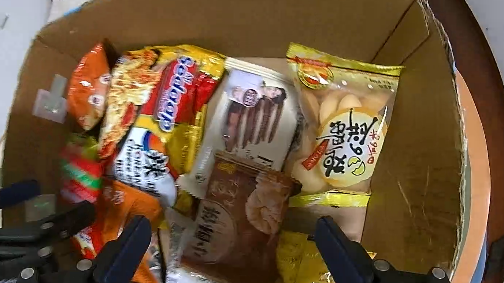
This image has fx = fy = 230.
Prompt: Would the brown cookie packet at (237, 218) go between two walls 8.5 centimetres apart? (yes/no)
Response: Yes.

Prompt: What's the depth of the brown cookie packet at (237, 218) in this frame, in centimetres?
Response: 14.5

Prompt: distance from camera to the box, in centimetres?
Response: 10.6

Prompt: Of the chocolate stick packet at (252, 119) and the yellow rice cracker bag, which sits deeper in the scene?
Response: chocolate stick packet

